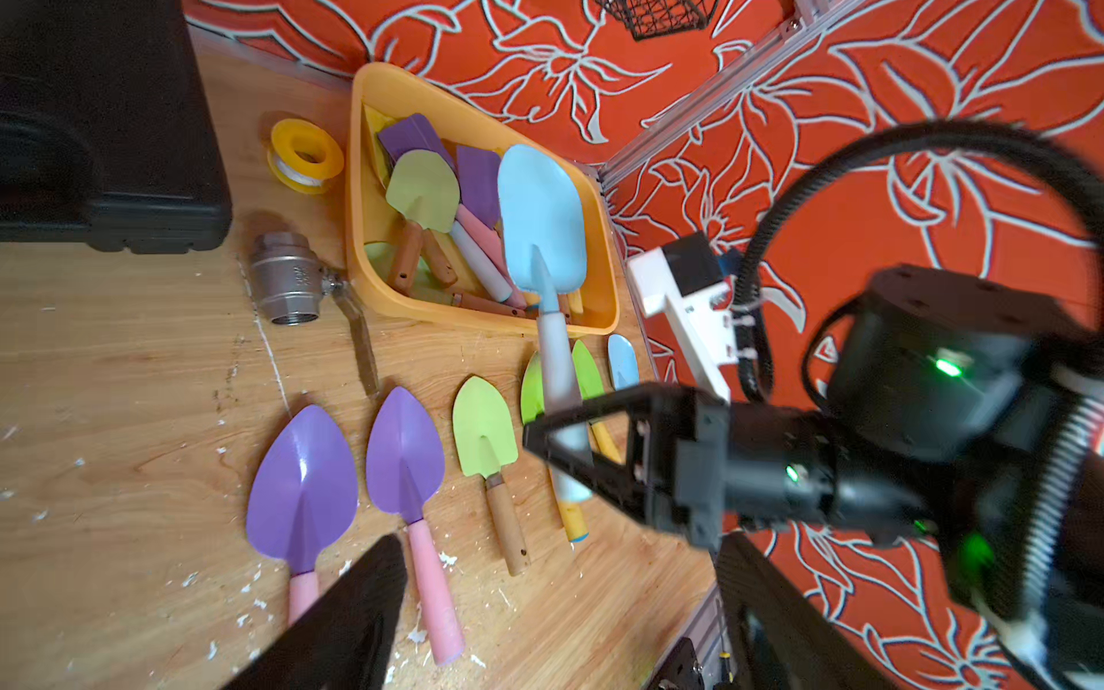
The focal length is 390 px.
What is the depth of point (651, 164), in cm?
76.9
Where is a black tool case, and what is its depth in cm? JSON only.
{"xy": [107, 119], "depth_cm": 23.4}
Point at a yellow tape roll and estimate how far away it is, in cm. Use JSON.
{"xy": [306, 157], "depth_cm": 37.3}
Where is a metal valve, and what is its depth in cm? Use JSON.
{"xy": [286, 277], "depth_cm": 29.8}
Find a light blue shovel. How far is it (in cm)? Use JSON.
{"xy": [540, 221], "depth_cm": 25.2}
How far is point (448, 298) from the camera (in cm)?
43.1
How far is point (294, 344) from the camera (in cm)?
32.6
